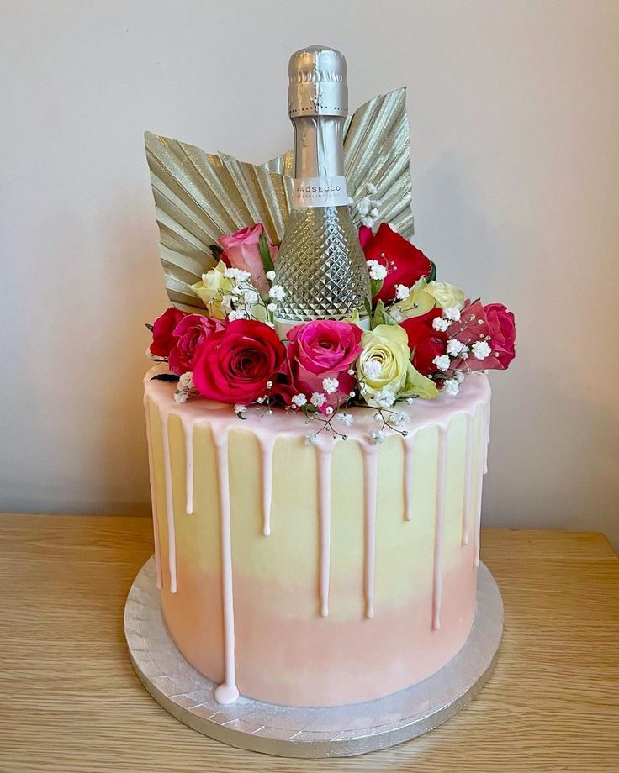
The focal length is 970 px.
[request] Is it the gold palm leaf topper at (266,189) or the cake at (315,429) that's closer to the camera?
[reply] The nearer one is the cake.
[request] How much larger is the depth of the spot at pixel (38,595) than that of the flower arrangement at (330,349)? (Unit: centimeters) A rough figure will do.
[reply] 18 cm.
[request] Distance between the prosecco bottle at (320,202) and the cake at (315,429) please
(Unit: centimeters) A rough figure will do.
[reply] 15 cm or so.
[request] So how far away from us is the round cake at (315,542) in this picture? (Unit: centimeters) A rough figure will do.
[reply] 59 cm.
